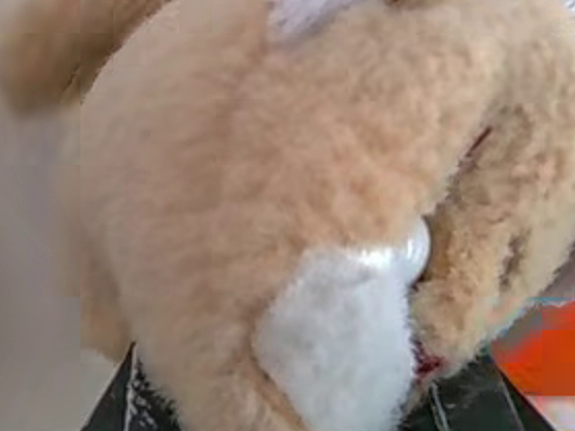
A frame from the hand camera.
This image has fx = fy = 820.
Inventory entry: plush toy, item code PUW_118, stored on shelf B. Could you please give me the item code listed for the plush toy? The item code is PUW_118.
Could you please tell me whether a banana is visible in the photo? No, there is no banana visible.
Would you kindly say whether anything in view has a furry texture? Yes, something does.
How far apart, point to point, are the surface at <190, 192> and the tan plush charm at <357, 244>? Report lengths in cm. 1.5
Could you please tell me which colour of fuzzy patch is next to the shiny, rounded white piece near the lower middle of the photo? A white fuzzy patch.
